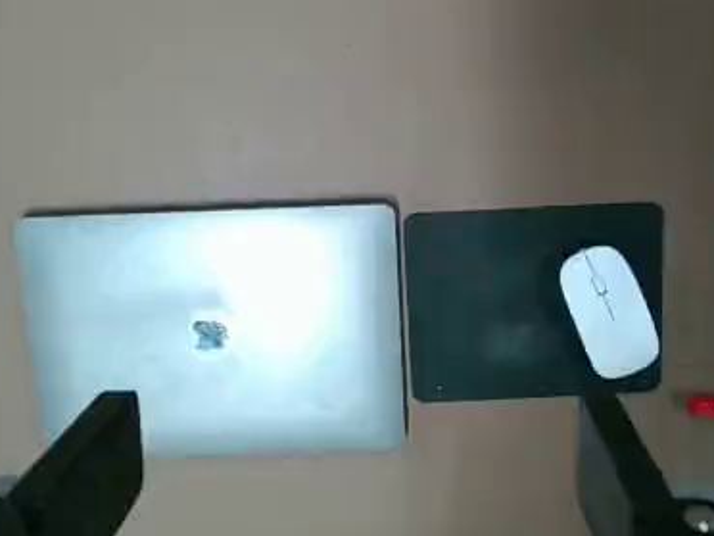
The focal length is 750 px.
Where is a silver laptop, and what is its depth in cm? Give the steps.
Position in the image: (250, 323)
Opposite edges: (29, 339), (399, 325)
Size in the image = sqrt((399 - 29)**2 + (339 - 325)**2) = 370 px
True size ~ 30.4 cm
Depth = focal length * true size / size in the image = 750 * 30.4 / 370 = 61.6 cm
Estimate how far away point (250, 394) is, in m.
0.615
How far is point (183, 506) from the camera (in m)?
0.643
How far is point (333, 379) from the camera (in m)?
0.613
